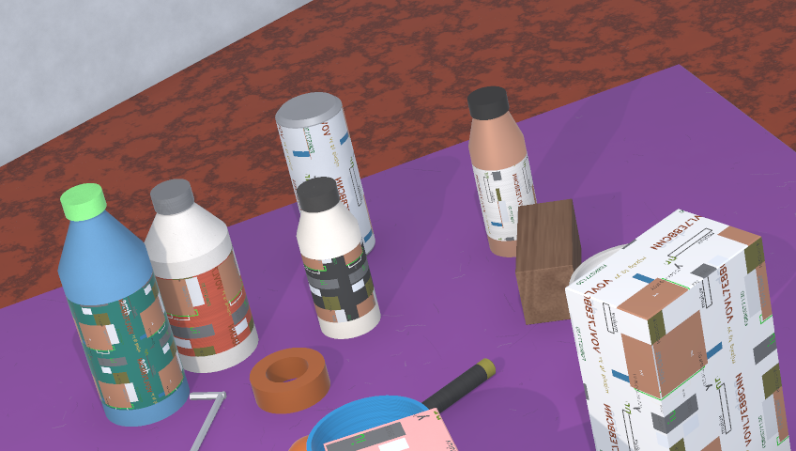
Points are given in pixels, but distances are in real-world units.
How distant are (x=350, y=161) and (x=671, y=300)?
46.3 cm

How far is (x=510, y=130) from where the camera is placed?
157.5cm

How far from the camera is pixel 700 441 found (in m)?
1.27

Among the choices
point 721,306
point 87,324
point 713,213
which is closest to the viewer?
point 721,306

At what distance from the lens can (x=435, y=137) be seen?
3667 millimetres

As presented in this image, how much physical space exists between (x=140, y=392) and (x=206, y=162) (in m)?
2.28

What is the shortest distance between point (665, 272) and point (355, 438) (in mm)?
219

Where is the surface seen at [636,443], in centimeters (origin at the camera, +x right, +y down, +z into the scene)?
(14.6, 13.3, 127.6)

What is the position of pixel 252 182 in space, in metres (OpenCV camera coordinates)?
(-0.255, -0.075, 3.661)

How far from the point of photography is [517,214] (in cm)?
160.1

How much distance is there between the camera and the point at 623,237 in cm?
161.2

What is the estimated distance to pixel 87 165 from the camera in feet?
12.64

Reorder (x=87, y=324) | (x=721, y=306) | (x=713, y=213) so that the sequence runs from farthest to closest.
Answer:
(x=713, y=213) > (x=87, y=324) > (x=721, y=306)

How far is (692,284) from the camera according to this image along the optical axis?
4.030ft

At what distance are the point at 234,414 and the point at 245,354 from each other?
7.3cm

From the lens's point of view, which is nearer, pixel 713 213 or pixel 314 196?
pixel 314 196

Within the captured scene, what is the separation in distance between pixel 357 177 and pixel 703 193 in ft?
0.90

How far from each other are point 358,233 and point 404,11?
8.709 ft

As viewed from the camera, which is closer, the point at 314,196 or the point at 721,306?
the point at 721,306

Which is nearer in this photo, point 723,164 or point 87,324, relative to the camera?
point 87,324

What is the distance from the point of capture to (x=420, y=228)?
168.7cm

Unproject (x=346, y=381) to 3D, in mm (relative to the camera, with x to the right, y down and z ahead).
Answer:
(-37, 114, 1517)

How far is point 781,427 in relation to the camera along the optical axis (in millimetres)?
1325
